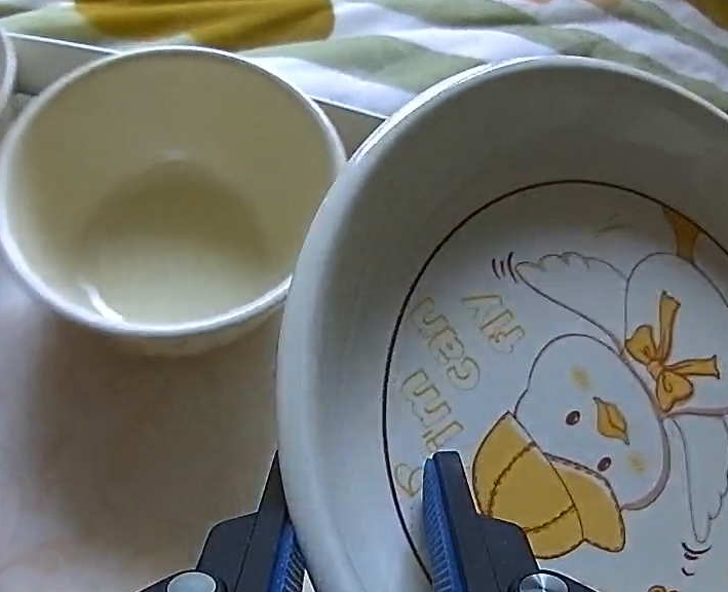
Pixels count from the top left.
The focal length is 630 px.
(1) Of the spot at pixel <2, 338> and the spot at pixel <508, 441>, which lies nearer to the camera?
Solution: spot at pixel <508, 441>
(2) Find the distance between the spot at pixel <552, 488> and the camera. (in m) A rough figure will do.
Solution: 0.13
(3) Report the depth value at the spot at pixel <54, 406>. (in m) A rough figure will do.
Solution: 0.20
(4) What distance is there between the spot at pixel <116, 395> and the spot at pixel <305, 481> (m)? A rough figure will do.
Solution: 0.14
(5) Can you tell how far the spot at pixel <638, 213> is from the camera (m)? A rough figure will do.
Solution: 0.16
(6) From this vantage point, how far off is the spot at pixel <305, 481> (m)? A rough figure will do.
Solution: 0.09
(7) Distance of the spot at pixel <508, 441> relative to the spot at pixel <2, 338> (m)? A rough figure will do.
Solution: 0.18
